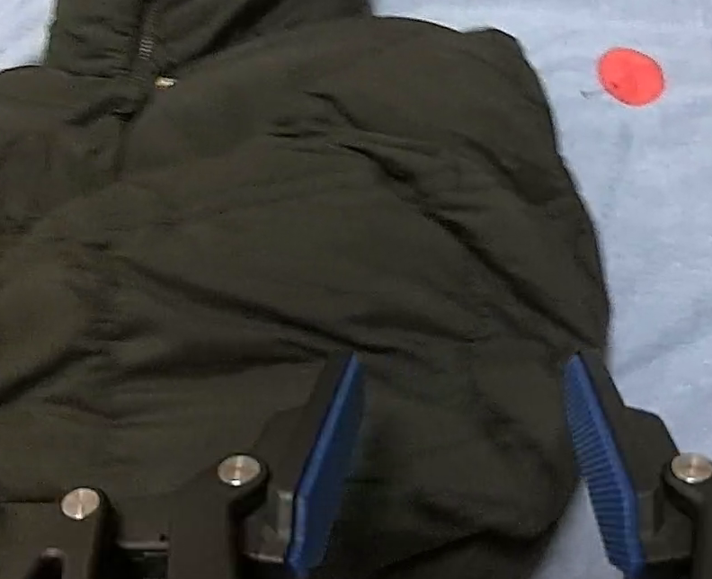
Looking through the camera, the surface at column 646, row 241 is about twenty-four centimetres away.
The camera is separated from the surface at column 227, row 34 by thirty-one centimetres.
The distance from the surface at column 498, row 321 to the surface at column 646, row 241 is twelve centimetres.
